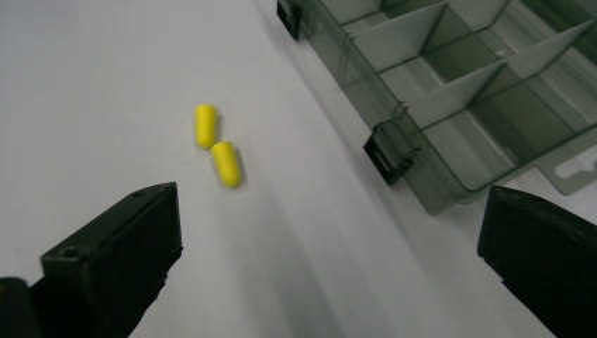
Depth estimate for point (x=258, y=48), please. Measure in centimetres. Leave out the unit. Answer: 21.0
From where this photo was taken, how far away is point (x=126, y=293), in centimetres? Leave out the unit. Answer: 6.6
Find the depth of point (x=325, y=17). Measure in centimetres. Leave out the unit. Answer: 16.8
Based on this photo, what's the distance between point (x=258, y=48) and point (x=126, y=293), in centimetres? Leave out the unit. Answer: 18.2
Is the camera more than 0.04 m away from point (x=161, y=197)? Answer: Yes
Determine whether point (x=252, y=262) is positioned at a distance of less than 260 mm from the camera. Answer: Yes
